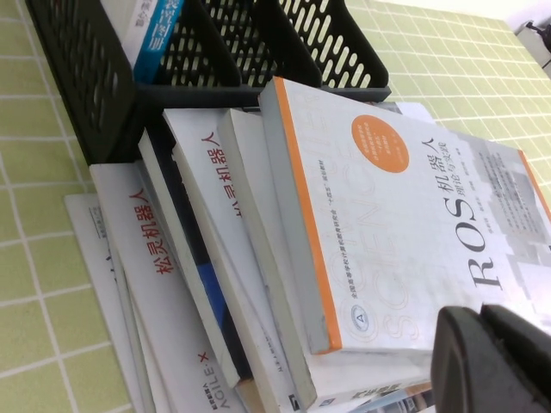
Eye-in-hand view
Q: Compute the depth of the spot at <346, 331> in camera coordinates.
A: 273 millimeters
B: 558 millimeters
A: A
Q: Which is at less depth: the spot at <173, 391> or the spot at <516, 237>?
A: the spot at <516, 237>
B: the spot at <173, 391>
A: B
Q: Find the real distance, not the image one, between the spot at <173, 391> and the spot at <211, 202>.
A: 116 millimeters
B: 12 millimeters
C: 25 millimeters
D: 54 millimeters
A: A
